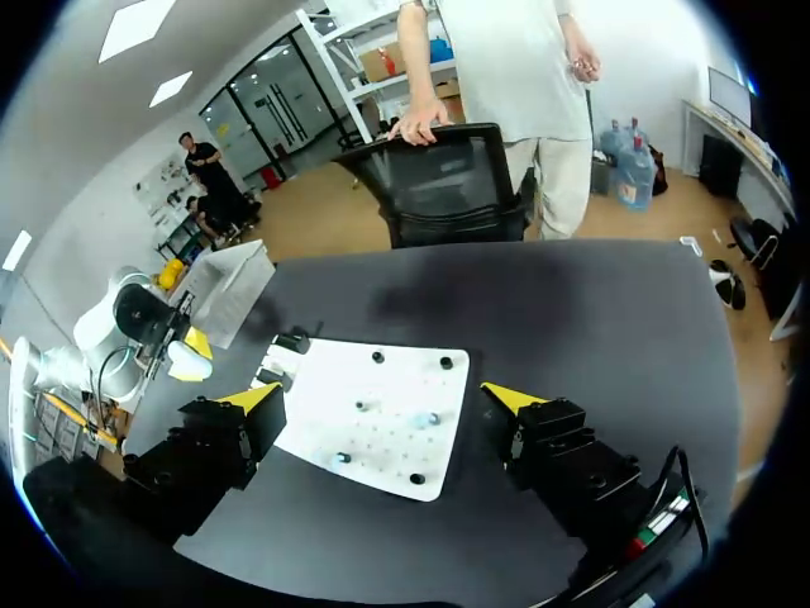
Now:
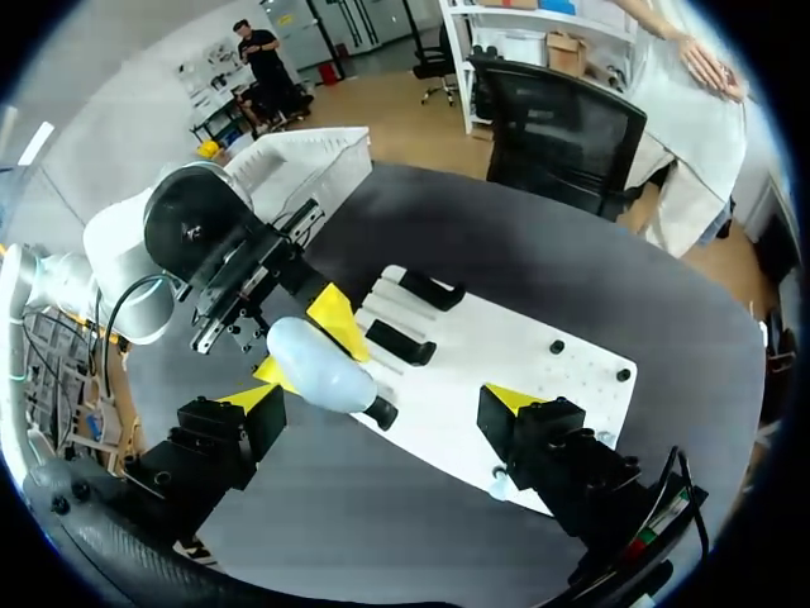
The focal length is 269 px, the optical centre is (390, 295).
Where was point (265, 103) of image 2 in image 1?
[217, 216]
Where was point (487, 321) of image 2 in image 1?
[332, 353]
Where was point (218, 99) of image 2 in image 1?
[175, 216]
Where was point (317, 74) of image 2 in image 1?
[260, 179]
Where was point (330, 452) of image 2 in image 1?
hidden
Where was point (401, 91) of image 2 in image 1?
[335, 181]
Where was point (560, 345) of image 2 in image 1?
[378, 354]
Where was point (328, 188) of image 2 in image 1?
[242, 291]
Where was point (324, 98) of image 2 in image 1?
[271, 202]
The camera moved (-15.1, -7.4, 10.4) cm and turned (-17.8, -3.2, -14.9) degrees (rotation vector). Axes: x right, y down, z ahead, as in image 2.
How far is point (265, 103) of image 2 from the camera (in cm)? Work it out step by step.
Same point in image 1: (217, 216)
Lens distortion: too large to triangulate
Depth by eye ~ 252.1 cm
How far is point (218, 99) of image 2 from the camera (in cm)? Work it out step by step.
Same point in image 1: (175, 216)
Lens distortion: too large to triangulate
Depth by eye ~ 240.0 cm
